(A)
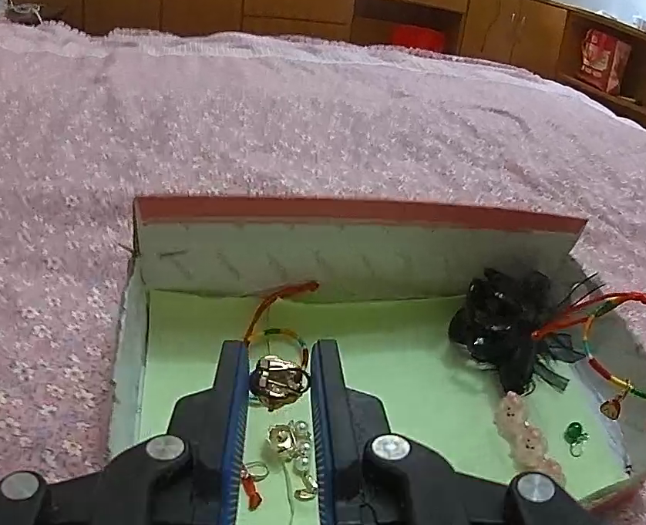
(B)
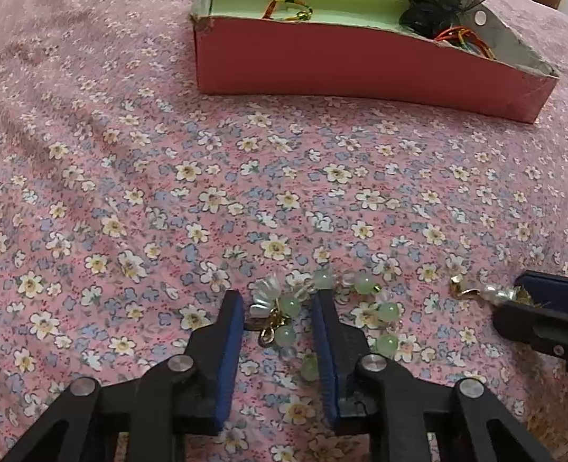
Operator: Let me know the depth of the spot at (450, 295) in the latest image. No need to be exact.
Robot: Estimated at 12 cm.
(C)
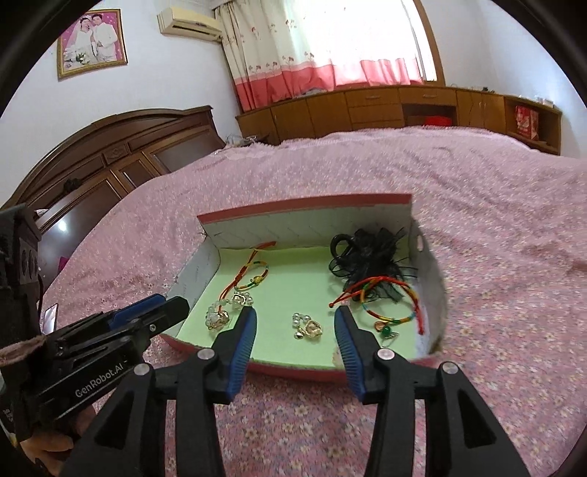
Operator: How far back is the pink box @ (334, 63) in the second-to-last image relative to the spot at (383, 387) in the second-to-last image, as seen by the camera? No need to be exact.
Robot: Roughly 9 cm farther from the camera.
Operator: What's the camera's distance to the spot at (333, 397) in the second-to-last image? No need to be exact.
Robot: Around 7 cm.
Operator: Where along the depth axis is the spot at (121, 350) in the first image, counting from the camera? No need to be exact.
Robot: Close to 19 cm.
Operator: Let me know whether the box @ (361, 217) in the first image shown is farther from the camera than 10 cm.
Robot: Yep.
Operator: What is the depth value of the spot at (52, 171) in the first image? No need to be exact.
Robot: 37 cm or so.
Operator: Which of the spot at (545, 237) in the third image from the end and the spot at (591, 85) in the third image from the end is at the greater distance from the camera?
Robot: Probably the spot at (591, 85) in the third image from the end.
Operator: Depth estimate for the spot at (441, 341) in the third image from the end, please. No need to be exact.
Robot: It's 29 cm away.
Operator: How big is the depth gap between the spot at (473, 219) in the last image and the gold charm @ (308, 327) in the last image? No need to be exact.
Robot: The gap is 4 cm.
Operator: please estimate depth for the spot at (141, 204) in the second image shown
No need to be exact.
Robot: 13 cm from the camera.
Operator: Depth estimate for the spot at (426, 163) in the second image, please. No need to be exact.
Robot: The depth is 16 cm.
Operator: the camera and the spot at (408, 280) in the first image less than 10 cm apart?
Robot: Nope.
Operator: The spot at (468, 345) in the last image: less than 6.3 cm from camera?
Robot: Nope.
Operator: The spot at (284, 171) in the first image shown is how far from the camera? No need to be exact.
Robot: Close to 42 cm.
